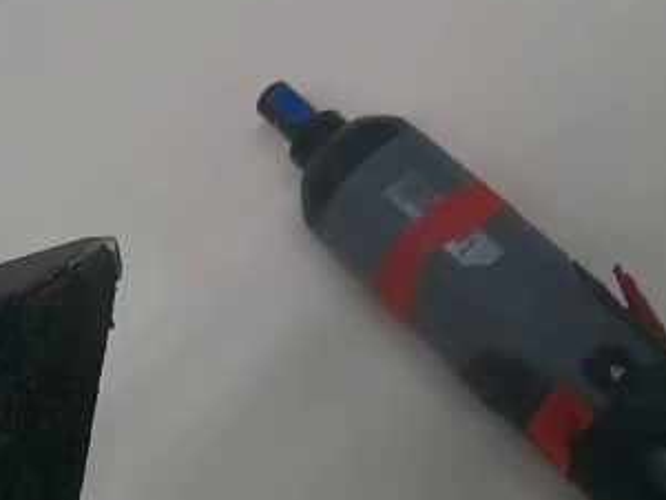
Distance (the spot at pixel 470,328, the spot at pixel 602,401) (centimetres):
2.7
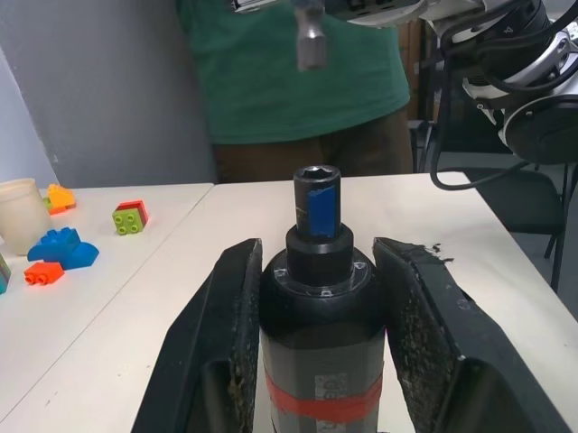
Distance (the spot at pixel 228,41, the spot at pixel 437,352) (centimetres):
59.4
